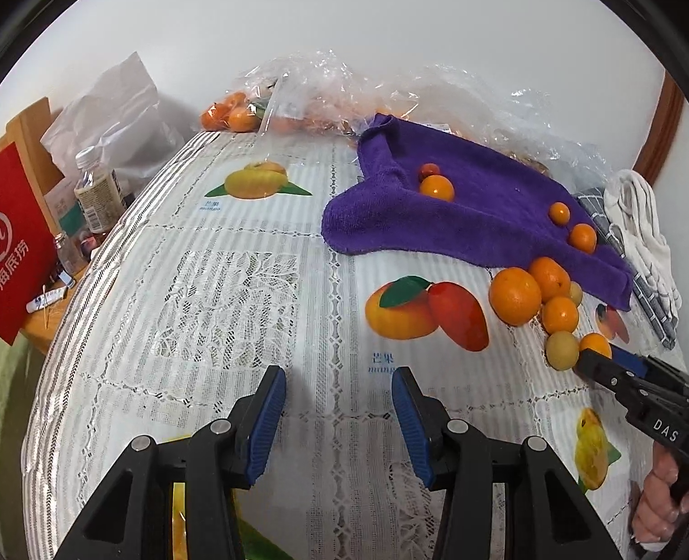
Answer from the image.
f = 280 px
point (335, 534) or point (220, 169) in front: point (335, 534)
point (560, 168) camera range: 36.7 centimeters
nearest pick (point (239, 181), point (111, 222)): point (239, 181)
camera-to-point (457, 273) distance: 19.1 centimeters
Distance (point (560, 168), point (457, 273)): 41.5 centimeters
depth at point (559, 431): 11.7 centimeters
